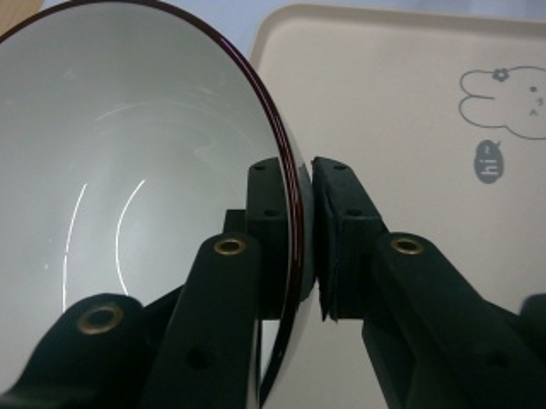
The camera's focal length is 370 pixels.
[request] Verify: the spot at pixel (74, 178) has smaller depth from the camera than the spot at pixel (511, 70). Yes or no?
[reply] Yes.
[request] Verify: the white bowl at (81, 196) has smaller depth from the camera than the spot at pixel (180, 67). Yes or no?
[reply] No.
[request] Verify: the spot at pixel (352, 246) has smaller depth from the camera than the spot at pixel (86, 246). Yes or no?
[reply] Yes.
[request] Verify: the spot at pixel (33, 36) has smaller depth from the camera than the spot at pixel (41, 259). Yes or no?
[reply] Yes.
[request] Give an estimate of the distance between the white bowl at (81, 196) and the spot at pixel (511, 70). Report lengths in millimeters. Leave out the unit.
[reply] 294
